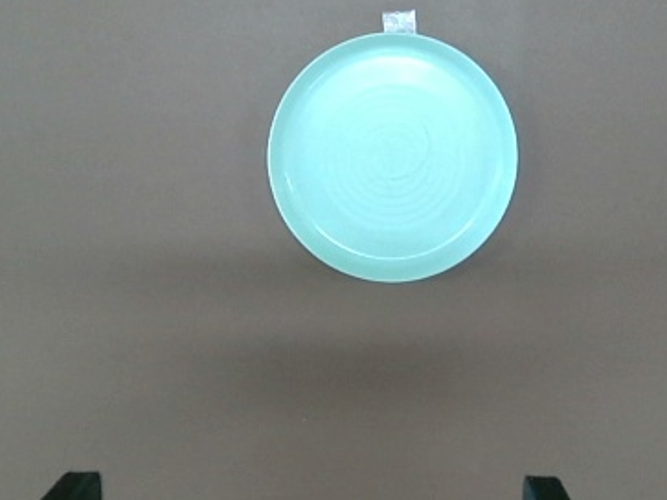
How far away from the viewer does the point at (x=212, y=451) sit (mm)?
It's 592 mm away.
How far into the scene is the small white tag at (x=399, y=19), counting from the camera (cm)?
Estimated at 52.1 cm.
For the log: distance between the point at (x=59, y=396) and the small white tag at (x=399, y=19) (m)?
It's about 0.402 m.
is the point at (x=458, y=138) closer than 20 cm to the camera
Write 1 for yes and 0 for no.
0
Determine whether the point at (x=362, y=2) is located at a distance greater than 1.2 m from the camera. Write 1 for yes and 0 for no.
0
